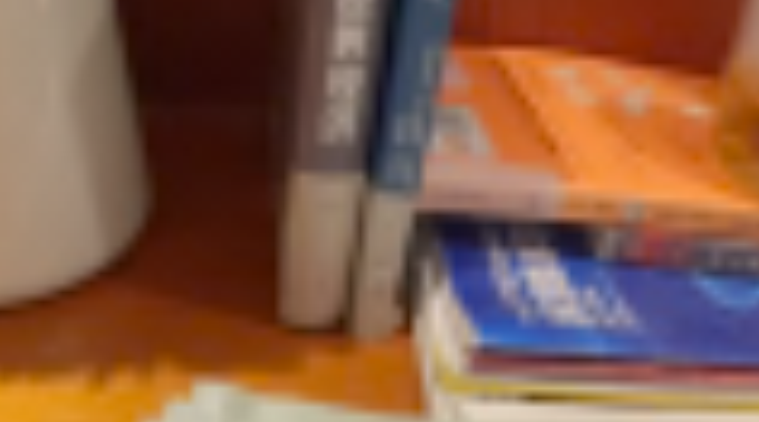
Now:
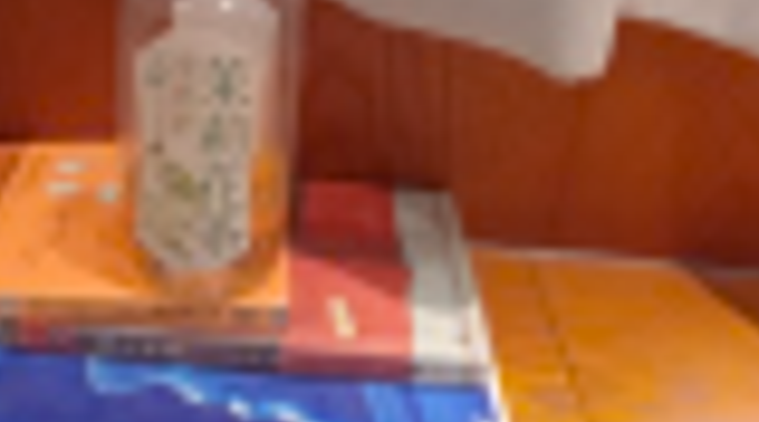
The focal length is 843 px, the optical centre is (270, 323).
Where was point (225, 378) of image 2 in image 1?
out of view
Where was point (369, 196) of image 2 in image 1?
out of view
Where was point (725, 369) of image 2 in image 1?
out of view
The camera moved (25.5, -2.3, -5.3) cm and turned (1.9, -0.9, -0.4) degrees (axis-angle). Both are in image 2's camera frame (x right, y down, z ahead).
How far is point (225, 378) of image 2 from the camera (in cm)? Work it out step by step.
In image 1: out of view, so can't triangulate
Estimated depth ≈ 35.5 cm
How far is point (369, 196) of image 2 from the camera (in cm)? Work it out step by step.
In image 1: out of view, so can't triangulate
Estimated depth ≈ 45.8 cm
